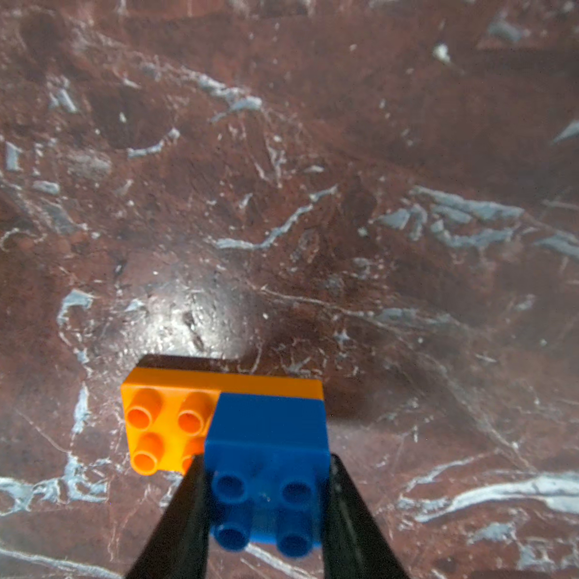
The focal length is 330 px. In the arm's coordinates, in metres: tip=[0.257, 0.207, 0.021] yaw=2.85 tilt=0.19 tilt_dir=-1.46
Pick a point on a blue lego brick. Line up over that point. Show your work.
Blue lego brick: at (266, 449)
Going straight down, the gripper lands at: (265, 470)
Gap right in the image: about 0.001 m
Gap up in the image: about 0.015 m
Image right, in the arm's axes = (cos(yaw), sin(yaw)) = (cos(2.85), sin(2.85)) = (-0.958, 0.287)
Image up, in the arm's axes = (-sin(yaw), cos(yaw)) = (-0.287, -0.958)
Move = gap right * image right + gap up * image up = 0.001 * (-0.958, 0.287) + 0.015 * (-0.287, -0.958) = (-0.005, -0.014) m
Goal = tip + move = (0.257, 0.207) + (-0.005, -0.014) = (0.252, 0.193) m
Length of the move = sqrt((-0.005)^2 + (-0.014)^2) = 0.015 m
Lined up before the move (within 0.02 m)? 0.015 < 0.02, so yes
